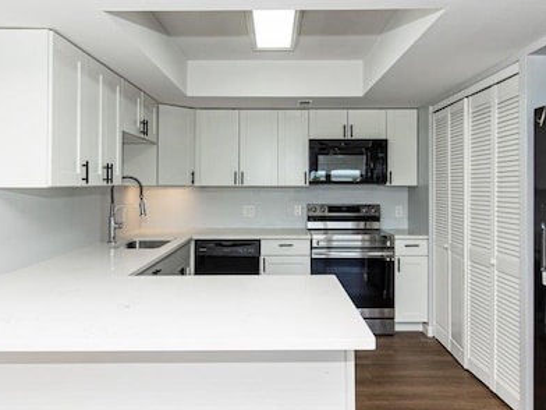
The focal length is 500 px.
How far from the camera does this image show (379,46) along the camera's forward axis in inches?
129

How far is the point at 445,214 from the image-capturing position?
387 cm

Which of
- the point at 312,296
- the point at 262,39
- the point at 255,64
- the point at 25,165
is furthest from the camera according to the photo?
the point at 255,64

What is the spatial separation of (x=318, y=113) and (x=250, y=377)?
3126 millimetres

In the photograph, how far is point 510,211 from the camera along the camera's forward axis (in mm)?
2766

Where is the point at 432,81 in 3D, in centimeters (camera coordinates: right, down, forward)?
(107, -82, 333)

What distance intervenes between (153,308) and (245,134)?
2.94 meters

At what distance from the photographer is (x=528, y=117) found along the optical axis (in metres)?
2.56

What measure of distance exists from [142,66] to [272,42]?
79 centimetres

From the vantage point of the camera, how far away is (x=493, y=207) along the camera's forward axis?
298cm

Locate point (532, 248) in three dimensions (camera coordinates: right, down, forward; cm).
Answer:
(134, 23, 254)

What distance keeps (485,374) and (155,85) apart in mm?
2916

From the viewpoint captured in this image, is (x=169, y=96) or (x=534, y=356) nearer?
(x=534, y=356)

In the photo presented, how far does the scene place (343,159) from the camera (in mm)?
4421

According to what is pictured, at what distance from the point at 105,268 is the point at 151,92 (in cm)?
163

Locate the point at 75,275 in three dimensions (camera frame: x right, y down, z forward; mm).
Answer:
(-935, 335, 2437)

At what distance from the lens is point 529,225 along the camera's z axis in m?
2.55

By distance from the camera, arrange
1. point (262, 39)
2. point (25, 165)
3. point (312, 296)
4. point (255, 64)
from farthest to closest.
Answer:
point (255, 64) → point (262, 39) → point (25, 165) → point (312, 296)

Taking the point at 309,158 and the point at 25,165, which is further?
the point at 309,158

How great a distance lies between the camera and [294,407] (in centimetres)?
172

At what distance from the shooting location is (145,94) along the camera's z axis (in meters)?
3.80

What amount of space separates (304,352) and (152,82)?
2.35 meters
